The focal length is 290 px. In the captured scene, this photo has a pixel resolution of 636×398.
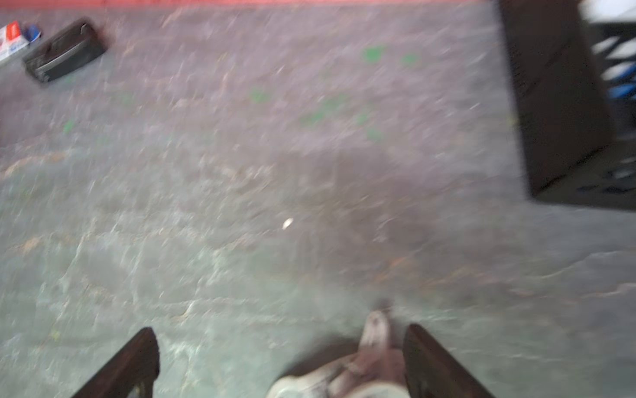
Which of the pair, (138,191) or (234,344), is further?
(138,191)

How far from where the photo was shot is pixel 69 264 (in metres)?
0.261

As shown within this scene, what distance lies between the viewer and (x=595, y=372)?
0.220 metres

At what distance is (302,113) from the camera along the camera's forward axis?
0.310 meters

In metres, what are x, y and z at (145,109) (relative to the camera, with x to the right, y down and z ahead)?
(-0.212, -0.103, 0.327)

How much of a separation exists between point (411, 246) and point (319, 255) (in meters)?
0.075

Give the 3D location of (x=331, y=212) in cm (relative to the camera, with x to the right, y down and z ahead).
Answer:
(1.0, 1.0, 26.8)

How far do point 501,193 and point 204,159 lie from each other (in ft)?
0.904

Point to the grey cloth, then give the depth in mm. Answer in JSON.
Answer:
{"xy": [340, 396], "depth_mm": 188}

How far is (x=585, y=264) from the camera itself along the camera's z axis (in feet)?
0.799

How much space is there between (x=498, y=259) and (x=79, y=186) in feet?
1.346

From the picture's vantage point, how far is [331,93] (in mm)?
317

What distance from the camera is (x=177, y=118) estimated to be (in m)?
0.319

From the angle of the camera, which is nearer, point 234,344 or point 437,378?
point 437,378

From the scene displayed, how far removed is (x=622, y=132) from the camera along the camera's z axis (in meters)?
0.184

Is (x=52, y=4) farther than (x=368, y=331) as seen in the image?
Yes

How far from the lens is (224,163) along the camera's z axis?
0.962 ft

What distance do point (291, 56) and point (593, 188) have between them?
0.957 ft
